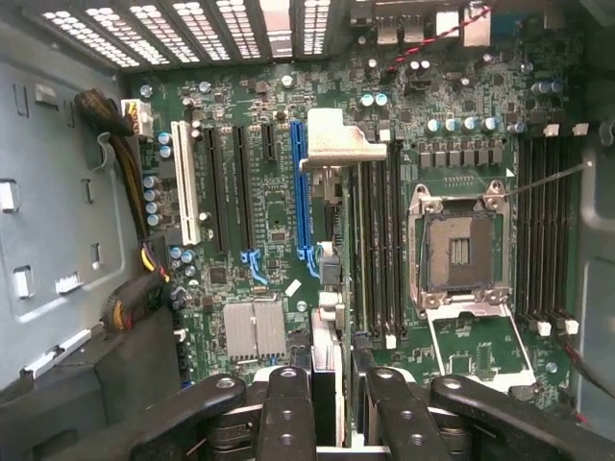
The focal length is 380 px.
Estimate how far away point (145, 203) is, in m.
0.273
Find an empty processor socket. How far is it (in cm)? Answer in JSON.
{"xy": [459, 253], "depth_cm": 28.2}
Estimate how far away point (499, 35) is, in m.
0.261
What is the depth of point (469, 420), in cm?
9.6
